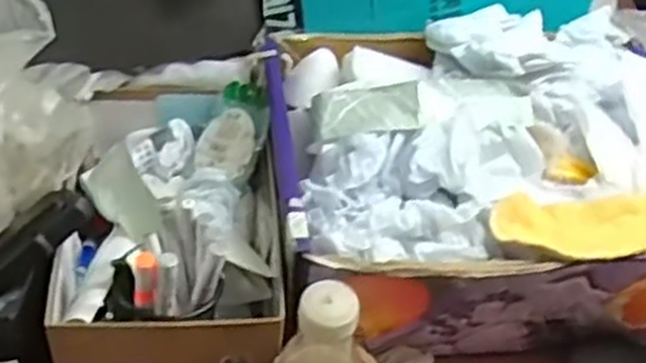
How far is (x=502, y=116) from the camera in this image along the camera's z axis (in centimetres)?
74.6

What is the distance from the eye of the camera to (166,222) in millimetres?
662

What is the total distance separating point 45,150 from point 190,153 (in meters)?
0.16

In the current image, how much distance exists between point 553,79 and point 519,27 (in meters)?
0.07

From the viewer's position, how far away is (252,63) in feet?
2.77

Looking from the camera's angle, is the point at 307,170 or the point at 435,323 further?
the point at 307,170

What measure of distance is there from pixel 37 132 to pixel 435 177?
13.33 inches

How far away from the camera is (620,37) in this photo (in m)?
0.88

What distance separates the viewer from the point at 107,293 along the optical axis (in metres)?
0.66

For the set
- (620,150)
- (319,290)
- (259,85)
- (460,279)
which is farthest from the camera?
(259,85)

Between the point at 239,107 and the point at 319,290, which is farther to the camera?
the point at 239,107

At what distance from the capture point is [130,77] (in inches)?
32.80

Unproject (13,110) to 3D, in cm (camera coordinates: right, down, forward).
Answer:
(-25.8, -5.9, 68.6)

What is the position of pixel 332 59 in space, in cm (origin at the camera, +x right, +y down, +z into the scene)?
(0.9, -12.5, 86.3)

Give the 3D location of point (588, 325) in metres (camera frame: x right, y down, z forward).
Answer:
(0.229, 0.125, 0.738)

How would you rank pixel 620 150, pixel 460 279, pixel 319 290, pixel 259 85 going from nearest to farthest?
pixel 319 290 < pixel 460 279 < pixel 620 150 < pixel 259 85

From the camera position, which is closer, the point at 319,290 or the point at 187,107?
the point at 319,290

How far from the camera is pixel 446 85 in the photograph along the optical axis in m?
0.78

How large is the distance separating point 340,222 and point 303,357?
0.14 metres

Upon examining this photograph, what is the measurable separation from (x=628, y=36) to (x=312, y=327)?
20.43 inches

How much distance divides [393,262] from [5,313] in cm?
30.3

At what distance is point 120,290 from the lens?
2.141ft

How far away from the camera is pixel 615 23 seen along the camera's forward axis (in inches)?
34.95
